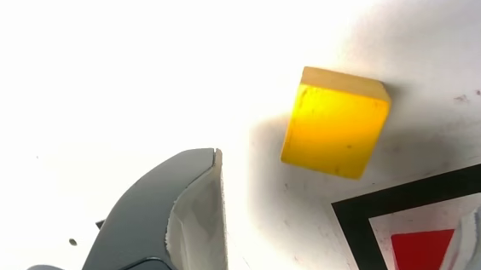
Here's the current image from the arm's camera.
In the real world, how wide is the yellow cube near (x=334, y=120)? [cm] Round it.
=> 4 cm
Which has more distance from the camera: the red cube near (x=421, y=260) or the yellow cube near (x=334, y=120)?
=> The red cube
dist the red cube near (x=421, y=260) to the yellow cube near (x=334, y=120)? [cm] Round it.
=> 11 cm
